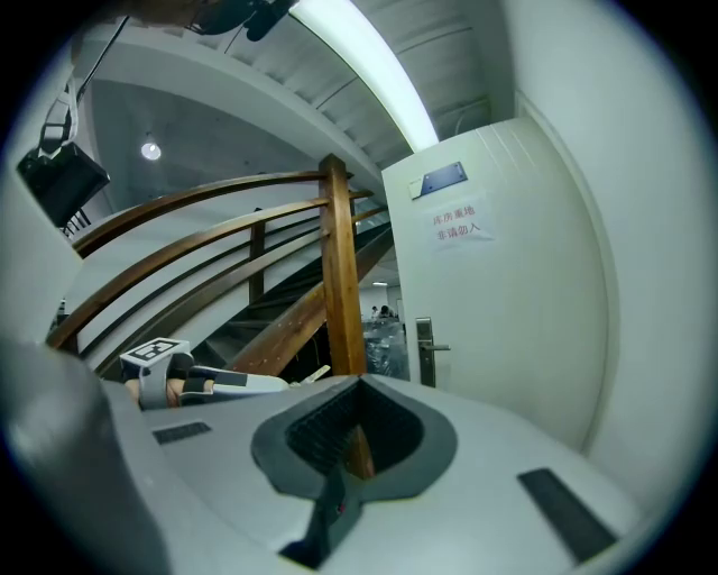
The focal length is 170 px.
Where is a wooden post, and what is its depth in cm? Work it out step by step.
Location: (338, 246)
Edge pixels: (323, 266), (355, 263)
Span in pixels = sqrt((355 - 323)^2 + (266 - 263)^2) = 32 px
True span ≈ 18.3 cm
Depth = focal length * true span / span in pixels = 170 * 18.3 / 32 = 97.2 cm
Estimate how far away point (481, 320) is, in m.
0.575
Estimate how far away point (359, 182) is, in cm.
137.2
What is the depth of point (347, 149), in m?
1.025
